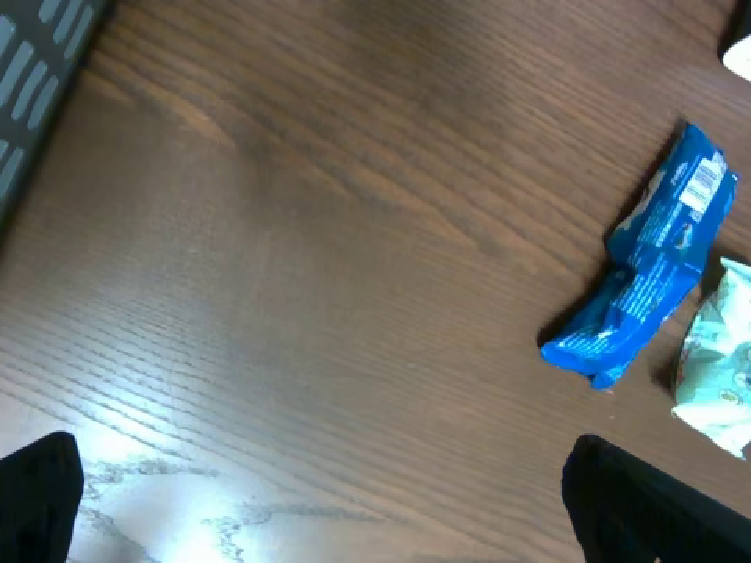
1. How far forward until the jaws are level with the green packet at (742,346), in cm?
20.4
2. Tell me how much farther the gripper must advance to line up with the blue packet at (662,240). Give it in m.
0.210
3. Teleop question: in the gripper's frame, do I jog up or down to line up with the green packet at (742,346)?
down
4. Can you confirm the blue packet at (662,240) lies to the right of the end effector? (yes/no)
yes
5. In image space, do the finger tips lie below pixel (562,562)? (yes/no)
no
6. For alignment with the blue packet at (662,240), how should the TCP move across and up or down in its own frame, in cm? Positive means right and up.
+20.5, -3.7
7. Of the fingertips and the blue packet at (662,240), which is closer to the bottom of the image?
the fingertips
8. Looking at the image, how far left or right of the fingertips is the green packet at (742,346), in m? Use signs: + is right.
+0.275
